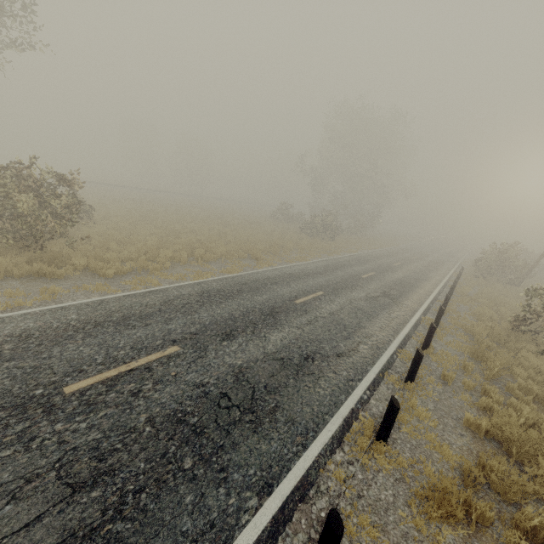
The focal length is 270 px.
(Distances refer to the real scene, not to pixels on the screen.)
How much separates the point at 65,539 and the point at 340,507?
3423mm

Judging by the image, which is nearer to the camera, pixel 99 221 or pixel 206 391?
pixel 206 391

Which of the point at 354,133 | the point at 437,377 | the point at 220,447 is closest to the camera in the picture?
the point at 220,447

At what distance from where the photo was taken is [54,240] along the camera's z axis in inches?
484

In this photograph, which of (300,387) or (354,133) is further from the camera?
(354,133)

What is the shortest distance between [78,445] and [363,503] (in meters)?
4.24

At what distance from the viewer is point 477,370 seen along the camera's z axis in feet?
28.3

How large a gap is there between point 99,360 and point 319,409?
179 inches

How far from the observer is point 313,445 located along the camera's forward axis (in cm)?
469

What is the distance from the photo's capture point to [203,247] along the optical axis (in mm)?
15508

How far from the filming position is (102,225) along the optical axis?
16.7m

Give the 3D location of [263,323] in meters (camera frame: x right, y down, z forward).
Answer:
(-0.27, 1.58, 8.34)

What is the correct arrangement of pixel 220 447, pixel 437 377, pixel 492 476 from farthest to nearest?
pixel 437 377, pixel 492 476, pixel 220 447

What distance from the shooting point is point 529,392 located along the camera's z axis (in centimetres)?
780

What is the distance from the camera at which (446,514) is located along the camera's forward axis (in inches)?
156

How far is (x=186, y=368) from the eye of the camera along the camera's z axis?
578cm

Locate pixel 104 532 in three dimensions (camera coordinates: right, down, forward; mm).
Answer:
(-1878, 2915, 3043)

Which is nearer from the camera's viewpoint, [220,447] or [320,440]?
[220,447]
